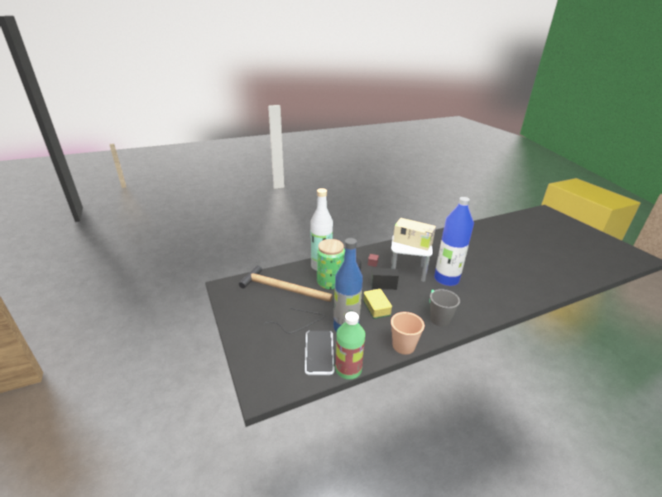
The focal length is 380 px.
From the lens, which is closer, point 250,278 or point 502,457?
point 250,278

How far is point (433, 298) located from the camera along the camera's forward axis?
1163 mm

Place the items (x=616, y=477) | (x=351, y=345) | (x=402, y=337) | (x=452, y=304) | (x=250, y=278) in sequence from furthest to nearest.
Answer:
1. (x=616, y=477)
2. (x=250, y=278)
3. (x=452, y=304)
4. (x=402, y=337)
5. (x=351, y=345)

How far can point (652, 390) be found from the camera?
1.82 meters

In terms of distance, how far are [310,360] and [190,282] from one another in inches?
66.90

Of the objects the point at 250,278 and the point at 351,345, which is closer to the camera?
the point at 351,345

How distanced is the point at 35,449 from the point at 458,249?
1820 mm

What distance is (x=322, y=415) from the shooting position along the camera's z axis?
167.3 cm

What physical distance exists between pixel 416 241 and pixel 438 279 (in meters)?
0.17

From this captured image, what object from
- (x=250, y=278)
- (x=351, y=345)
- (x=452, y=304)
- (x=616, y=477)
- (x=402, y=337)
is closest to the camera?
(x=351, y=345)

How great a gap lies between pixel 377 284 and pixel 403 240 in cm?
17.9

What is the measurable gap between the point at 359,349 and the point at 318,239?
48.9 centimetres

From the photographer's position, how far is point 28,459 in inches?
58.49

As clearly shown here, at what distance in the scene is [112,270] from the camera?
256.8 cm

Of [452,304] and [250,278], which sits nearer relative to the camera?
[452,304]

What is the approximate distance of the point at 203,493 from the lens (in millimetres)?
1394

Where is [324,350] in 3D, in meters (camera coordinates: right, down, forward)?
(-0.017, 0.283, 1.047)

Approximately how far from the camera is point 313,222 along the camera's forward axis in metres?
1.30

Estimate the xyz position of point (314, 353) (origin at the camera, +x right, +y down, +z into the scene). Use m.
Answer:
(-0.044, 0.288, 1.038)

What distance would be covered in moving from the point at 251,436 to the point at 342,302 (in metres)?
0.91

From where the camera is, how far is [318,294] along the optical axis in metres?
1.23

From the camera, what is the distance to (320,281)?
1.29 metres

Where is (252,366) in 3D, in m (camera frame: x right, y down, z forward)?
(-0.208, 0.314, 1.006)
